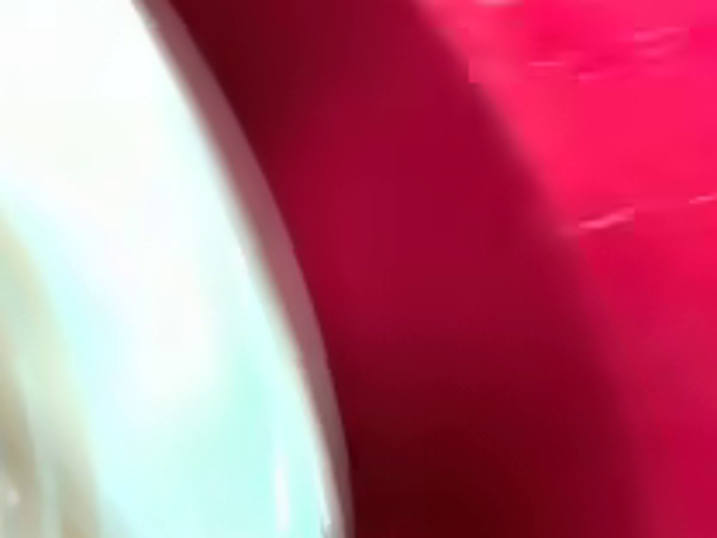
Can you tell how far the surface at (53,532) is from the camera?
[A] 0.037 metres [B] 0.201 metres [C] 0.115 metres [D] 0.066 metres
C
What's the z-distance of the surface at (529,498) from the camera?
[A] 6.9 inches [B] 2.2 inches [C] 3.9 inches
C
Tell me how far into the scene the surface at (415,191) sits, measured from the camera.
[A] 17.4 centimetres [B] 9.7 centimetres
B
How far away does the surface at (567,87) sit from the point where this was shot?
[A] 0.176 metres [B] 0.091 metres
B
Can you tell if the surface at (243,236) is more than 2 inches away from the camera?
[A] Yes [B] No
A
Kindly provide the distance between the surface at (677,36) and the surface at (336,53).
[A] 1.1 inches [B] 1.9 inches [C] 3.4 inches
A
